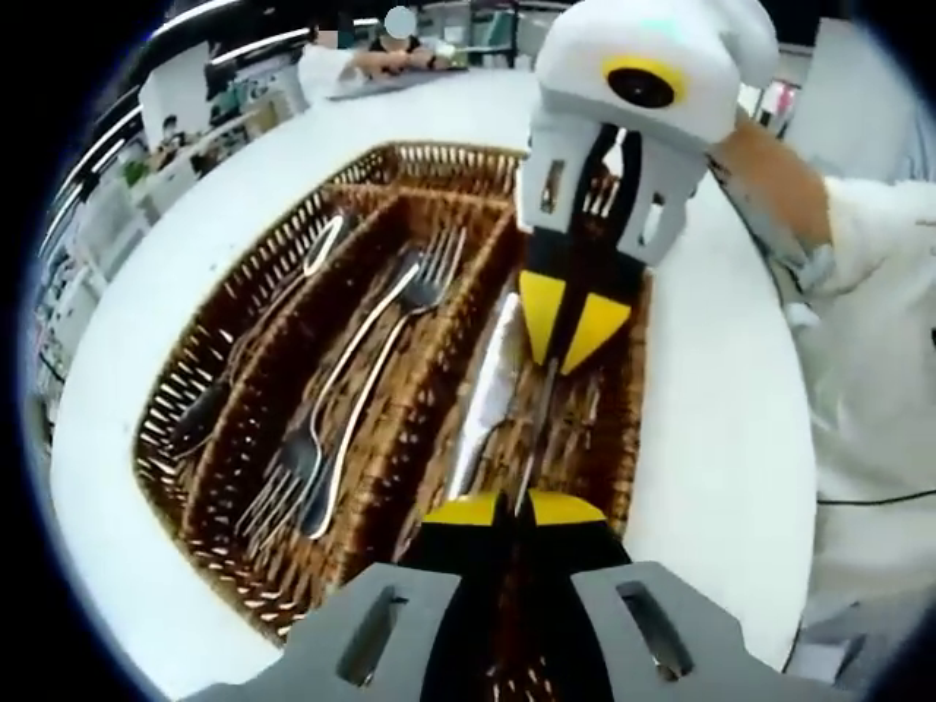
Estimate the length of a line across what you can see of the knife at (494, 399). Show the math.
Physical size ≈ 2.0 cm
Edge pixels: (471, 393), (509, 404)
Size in pixels = √((509 - 471)² + (404 - 393)²) = 40 px
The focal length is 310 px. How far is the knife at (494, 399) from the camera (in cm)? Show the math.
Distance from the camera = focal length × physical size / size in pixels = 310 × 2.0 / 40 = 15.5 cm
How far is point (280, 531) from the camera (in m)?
0.109
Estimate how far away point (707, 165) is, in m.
0.096
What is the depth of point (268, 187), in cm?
30.2
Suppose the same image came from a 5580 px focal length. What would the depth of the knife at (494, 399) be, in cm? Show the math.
Distance from the camera = focal length × physical size / size in pixels = 5580 × 2.0 / 40 = 279.0 cm
